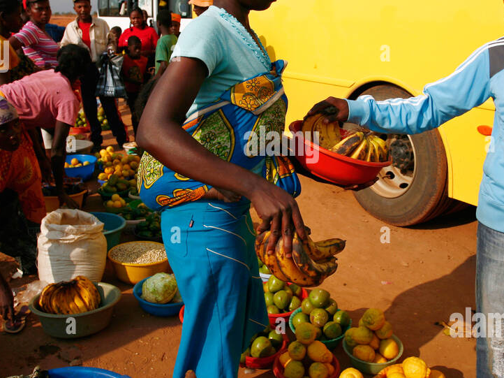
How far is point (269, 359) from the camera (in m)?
3.32
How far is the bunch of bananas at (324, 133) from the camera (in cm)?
235.5
